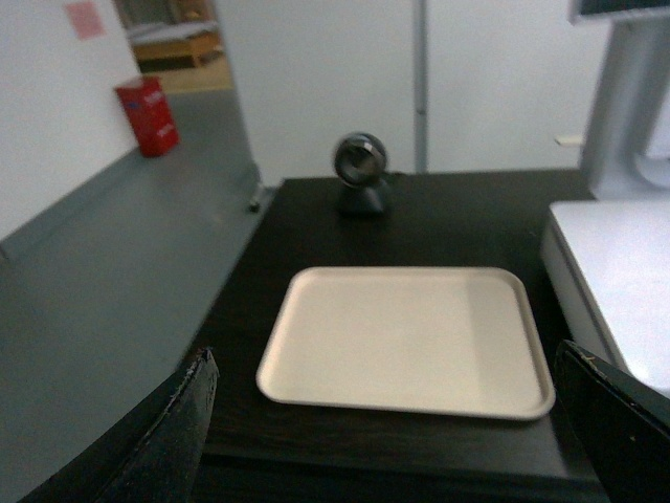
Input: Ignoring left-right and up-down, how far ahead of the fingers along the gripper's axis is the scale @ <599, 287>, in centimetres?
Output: 25.8
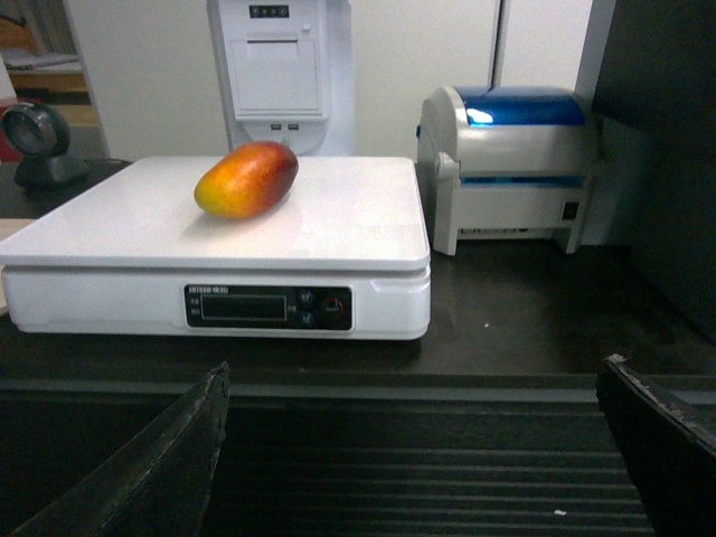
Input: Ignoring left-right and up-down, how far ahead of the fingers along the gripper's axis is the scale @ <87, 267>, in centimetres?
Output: 23.4
